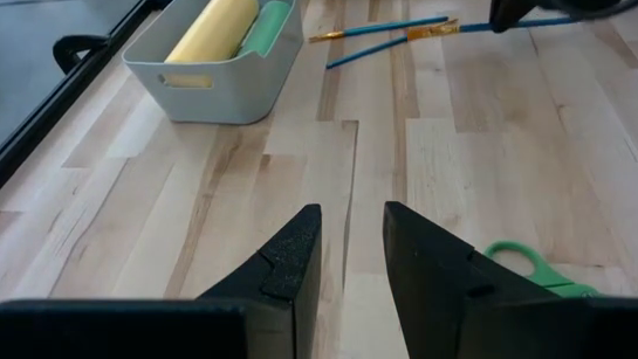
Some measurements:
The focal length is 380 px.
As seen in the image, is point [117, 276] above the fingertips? No.
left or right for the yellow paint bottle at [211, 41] Left.
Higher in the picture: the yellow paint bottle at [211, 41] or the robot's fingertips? The yellow paint bottle at [211, 41].
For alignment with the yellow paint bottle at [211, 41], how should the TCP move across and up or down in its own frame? Left: 11.6 centimetres / up: 3.1 centimetres.
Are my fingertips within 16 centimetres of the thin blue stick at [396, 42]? No.
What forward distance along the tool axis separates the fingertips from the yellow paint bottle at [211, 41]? Approx. 29.2 centimetres.
